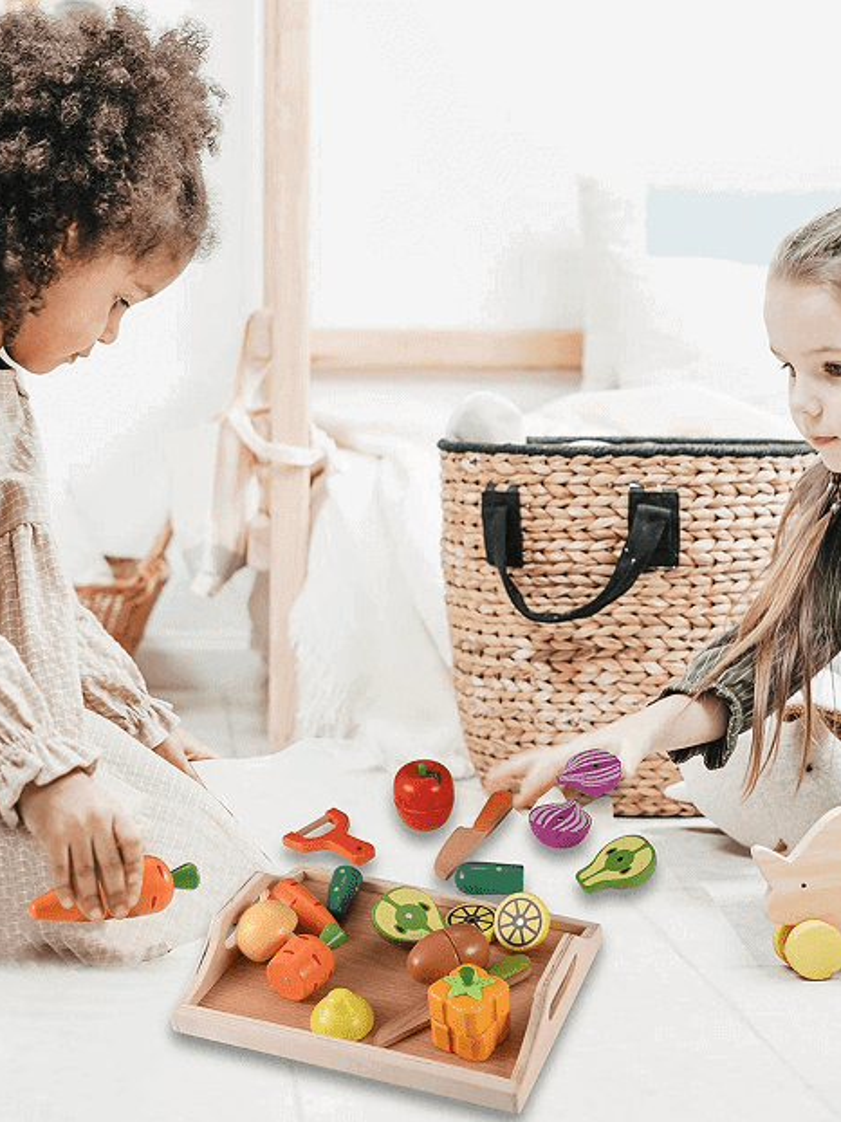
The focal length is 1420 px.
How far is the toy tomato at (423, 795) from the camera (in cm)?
121.3
